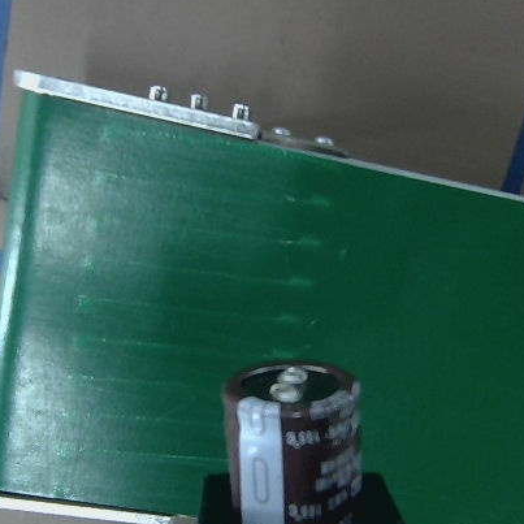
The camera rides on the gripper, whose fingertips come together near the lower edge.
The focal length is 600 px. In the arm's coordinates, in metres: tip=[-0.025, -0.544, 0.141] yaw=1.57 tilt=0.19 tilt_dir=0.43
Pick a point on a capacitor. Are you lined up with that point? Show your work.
Capacitor: pixel (295, 463)
Where the gripper would land: (290, 511)
Gap right in the image ≈ -0.003 m
Gap up in the image ≈ 0.029 m
Image right, in the arm's axes = (cos(yaw), sin(yaw)) = (cos(1.57), sin(1.57)) = (0.001, 1.000)
Image up, in the arm's axes = (-sin(yaw), cos(yaw)) = (-1.000, 0.001)
Move = gap right * image right + gap up * image up = -0.003 * (0.001, 1.000) + 0.029 * (-1.000, 0.001) = (-0.029, -0.003) m
New position = tip + move = (-0.025, -0.544) + (-0.029, -0.003) = (-0.054, -0.547) m
Length of the move = sqrt((-0.029)^2 + (-0.003)^2) = 0.029 m
Lined up (within 0.02 m)? 0.029 >= 0.02, so no
